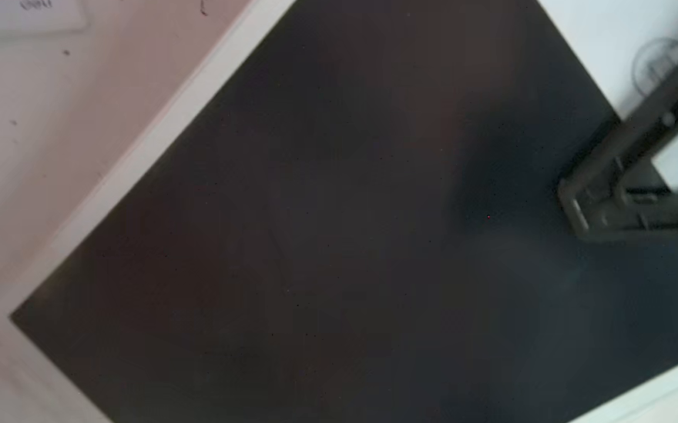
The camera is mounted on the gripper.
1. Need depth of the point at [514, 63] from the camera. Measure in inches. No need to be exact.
5 in.
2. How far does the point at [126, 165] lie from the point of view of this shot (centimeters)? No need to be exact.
17 cm.
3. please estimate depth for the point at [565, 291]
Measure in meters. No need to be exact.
0.13 m.
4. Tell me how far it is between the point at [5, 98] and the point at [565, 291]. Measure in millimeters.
249 mm.
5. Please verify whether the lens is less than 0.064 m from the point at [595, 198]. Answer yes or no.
No.
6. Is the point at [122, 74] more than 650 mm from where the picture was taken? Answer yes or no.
No.
